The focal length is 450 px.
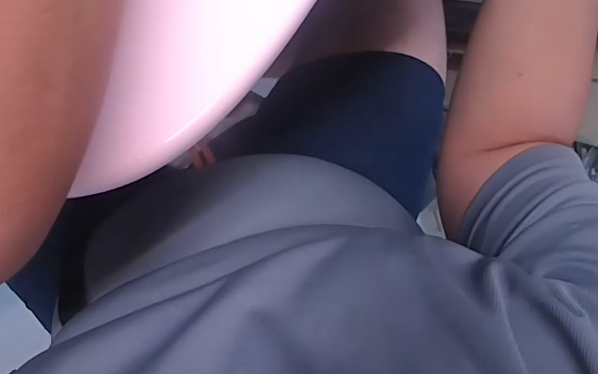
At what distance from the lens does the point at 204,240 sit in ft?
1.052

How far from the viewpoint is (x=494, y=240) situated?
26.2 cm

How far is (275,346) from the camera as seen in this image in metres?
0.207

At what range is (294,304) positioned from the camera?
227 millimetres

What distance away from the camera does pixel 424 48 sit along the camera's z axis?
0.501 metres

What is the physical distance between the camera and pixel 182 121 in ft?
0.495

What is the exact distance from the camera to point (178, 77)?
0.144 m

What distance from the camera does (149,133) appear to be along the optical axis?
0.478ft

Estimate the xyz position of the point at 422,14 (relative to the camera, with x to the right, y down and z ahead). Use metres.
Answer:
(0.158, -0.200, 0.504)

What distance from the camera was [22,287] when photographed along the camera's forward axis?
1.279ft
